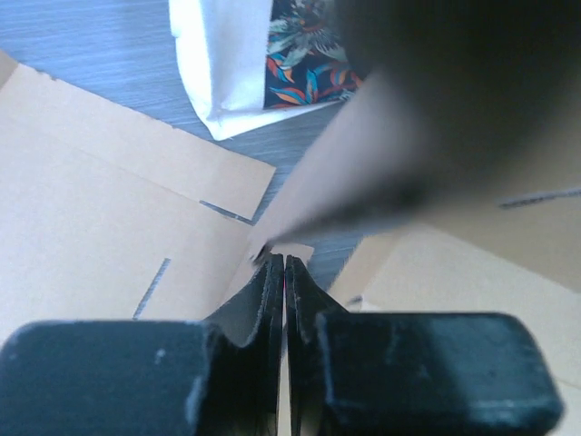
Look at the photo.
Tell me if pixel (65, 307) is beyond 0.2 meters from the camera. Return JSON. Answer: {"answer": true}
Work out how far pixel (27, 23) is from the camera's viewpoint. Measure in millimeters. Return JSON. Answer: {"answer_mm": 403}
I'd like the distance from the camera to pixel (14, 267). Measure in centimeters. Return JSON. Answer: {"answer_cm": 32.0}
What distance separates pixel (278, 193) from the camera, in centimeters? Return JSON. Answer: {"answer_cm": 34.6}
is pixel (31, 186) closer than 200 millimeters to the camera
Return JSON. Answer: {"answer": false}
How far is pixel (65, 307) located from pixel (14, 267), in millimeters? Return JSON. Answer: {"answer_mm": 64}
